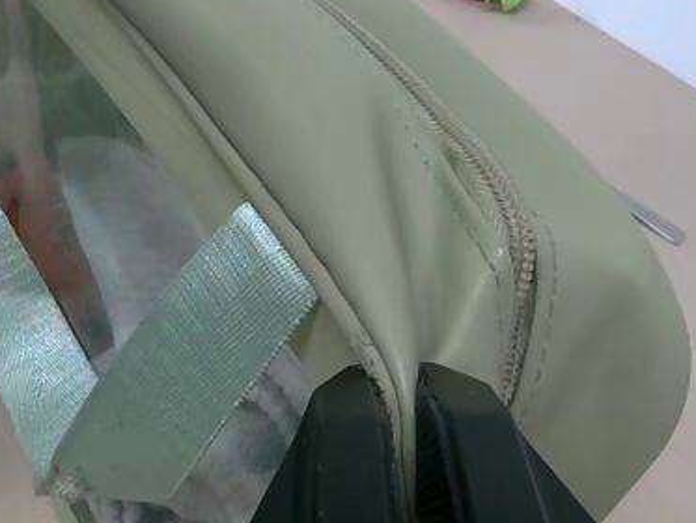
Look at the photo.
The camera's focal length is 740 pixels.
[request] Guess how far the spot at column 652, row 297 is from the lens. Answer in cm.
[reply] Estimated at 12.0 centimetres.
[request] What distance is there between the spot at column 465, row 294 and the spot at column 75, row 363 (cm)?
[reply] That's roughly 11.7 centimetres.
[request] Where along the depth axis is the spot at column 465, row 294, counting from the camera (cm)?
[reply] 10.0 centimetres from the camera.
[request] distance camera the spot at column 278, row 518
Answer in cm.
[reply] Approximately 6.8 centimetres.
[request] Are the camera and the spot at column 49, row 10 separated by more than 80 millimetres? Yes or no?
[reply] yes
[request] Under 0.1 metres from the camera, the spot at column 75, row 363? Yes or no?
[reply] no
